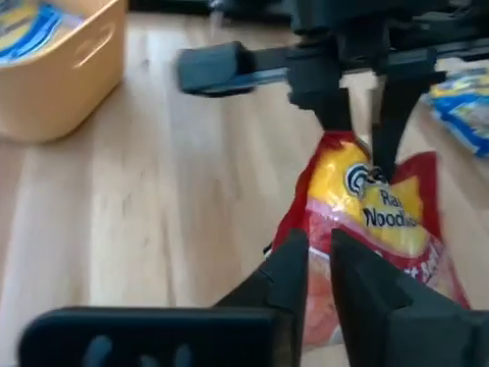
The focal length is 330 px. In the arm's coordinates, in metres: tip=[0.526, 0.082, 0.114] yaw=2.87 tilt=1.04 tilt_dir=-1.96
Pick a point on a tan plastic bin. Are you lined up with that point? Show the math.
Tan plastic bin: at (33, 97)
Spot straight below the gripper: (273, 338)
Gap right in the picture ≈ -0.165 m
Gap up in the picture ≈ 0.118 m
Picture right, in the arm's axes = (cos(yaw), sin(yaw)) = (cos(2.87), sin(2.87)) = (-0.963, 0.268)
Picture up, in the arm's axes = (-sin(yaw), cos(yaw)) = (-0.268, -0.963)
Move = gap right × picture right + gap up × picture up = -0.165 × (-0.963, 0.268) + 0.118 × (-0.268, -0.963) = (0.127, -0.158) m
Goal = tip + move = (0.526, 0.082) + (0.127, -0.158) = (0.653, -0.076) m
Length of the move = √(0.127² + (-0.158)²) = 0.203 m
Lined up (within 0.02 m)? 0.203 ≥ 0.02, so no
